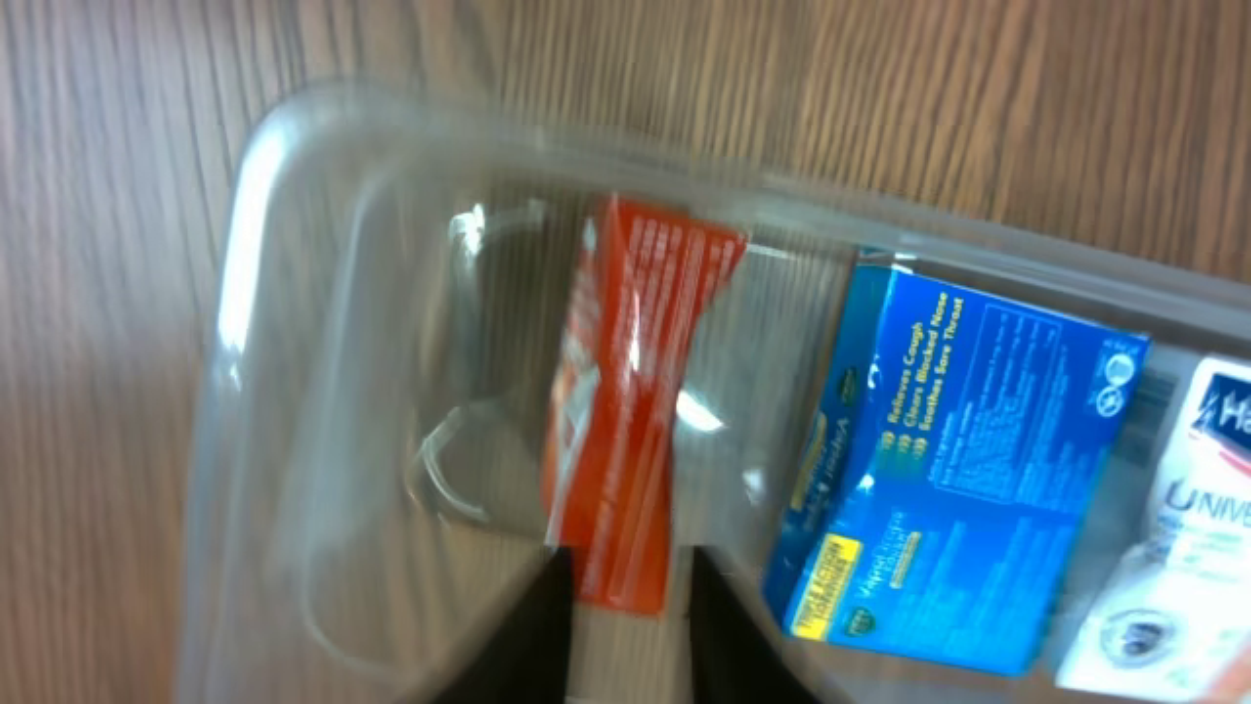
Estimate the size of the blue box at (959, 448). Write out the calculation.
Physical size ≈ 10.9 cm
Edge pixels: (900, 653), (1003, 300)
Apparent size = √((1003 - 900)² + (653 - 300)²) = 368 px
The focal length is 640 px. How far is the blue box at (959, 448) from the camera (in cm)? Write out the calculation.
Distance from the camera = focal length × physical size / apparent size = 640 × 10.9 / 368 = 19.0 cm
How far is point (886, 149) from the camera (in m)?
0.197
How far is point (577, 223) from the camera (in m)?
0.196
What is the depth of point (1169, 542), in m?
0.177
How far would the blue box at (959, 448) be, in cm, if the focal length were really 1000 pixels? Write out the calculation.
Distance from the camera = focal length × physical size / apparent size = 1000 × 10.9 / 368 = 29.6 cm
